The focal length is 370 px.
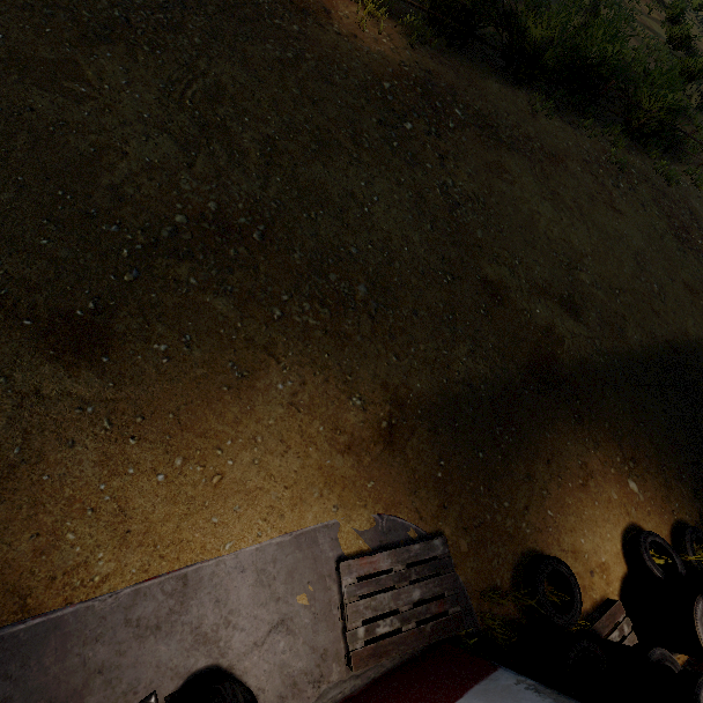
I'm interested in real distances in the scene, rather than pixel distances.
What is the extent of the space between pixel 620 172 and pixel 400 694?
44.5ft

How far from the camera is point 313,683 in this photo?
3.01 metres

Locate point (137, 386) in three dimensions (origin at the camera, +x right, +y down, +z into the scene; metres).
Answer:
(-1.89, 0.31, 3.27)

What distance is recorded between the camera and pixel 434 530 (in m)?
3.95

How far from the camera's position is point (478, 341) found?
5.26 metres

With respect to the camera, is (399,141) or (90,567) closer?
(90,567)

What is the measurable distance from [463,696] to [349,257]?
171 inches

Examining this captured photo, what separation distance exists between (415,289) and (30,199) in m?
4.25

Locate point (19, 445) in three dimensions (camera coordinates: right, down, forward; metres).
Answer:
(-2.50, 0.71, 2.80)

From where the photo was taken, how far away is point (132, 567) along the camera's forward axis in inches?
111

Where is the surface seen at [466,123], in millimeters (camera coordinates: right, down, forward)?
(2413, -4790, 7704)

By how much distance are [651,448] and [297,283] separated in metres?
6.30

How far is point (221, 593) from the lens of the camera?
2963 millimetres

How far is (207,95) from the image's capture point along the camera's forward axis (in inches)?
191

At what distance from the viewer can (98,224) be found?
3.63 metres

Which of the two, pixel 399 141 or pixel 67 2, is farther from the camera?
pixel 399 141

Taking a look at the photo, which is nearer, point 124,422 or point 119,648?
point 119,648

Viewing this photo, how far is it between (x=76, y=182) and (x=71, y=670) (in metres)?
4.10

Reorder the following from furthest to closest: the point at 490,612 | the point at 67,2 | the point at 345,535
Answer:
the point at 67,2 > the point at 490,612 > the point at 345,535

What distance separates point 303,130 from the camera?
5.40 metres

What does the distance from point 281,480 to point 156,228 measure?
2.88 m

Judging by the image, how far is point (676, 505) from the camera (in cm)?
581

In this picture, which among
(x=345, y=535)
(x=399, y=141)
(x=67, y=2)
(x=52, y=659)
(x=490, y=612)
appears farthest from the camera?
(x=399, y=141)
